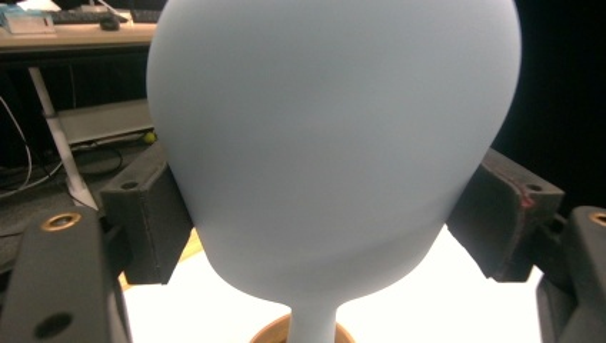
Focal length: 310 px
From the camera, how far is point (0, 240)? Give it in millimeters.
1137 millimeters
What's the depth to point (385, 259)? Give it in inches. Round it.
3 inches
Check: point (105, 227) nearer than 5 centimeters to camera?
no
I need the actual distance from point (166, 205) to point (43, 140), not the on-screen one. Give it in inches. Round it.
61 inches
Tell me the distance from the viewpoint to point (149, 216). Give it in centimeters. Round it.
7 centimeters
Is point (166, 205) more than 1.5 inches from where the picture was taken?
yes
